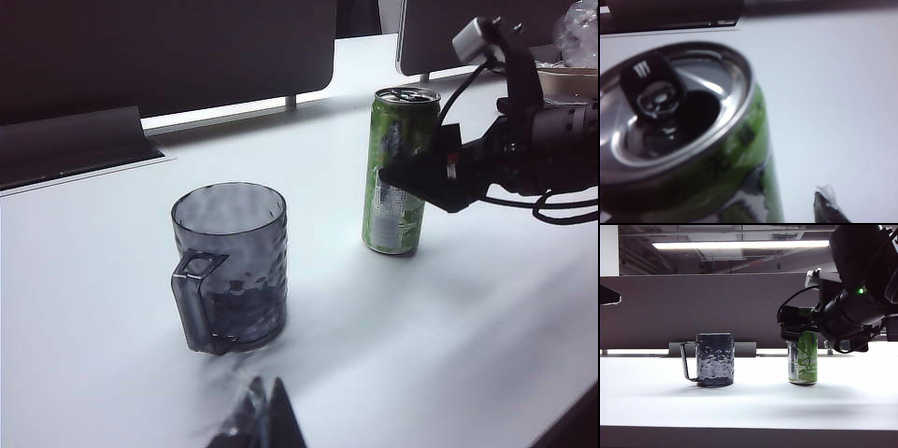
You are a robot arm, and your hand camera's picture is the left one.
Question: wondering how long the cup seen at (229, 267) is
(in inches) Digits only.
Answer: 4.6

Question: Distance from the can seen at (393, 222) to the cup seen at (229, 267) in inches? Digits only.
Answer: 7.0

